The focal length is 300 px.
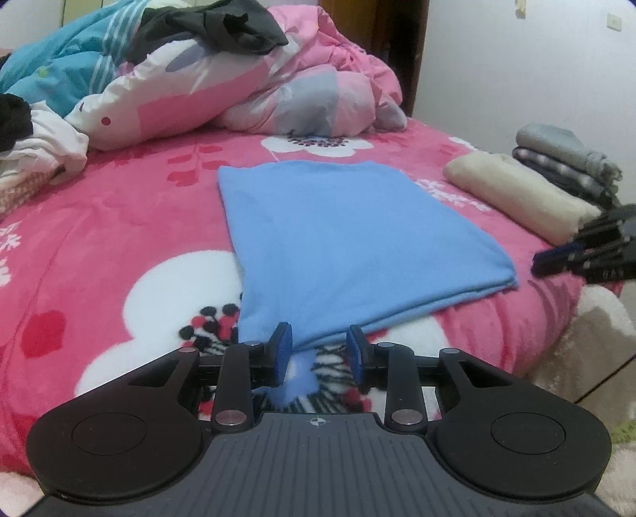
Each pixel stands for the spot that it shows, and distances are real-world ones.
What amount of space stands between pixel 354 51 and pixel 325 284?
1.105m

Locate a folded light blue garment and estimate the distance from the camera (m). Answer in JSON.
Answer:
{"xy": [342, 239], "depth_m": 0.255}

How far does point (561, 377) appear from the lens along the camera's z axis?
0.259 metres

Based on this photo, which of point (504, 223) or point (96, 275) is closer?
point (96, 275)

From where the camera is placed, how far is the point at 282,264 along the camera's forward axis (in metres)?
0.221

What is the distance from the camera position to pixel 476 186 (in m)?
0.409

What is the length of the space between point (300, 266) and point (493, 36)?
6.190 ft

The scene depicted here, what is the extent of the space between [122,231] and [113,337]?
145mm

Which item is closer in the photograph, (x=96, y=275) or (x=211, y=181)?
(x=96, y=275)

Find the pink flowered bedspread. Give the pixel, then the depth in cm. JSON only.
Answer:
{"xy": [119, 223], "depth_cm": 27.0}

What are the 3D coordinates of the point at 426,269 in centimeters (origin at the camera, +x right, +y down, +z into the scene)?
(8.5, 0.5, 23.0)

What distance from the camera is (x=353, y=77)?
59.1cm

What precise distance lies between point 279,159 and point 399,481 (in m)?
0.496

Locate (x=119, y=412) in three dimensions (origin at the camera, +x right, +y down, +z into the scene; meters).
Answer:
(-0.049, 0.037, 0.055)

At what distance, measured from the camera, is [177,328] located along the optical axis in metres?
0.172

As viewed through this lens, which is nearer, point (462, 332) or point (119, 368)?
point (119, 368)

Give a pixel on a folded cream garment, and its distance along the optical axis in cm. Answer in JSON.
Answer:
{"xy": [517, 195], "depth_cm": 35.0}

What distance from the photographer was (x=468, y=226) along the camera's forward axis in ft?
0.940

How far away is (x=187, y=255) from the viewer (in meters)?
0.234

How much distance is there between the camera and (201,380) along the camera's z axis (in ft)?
0.294
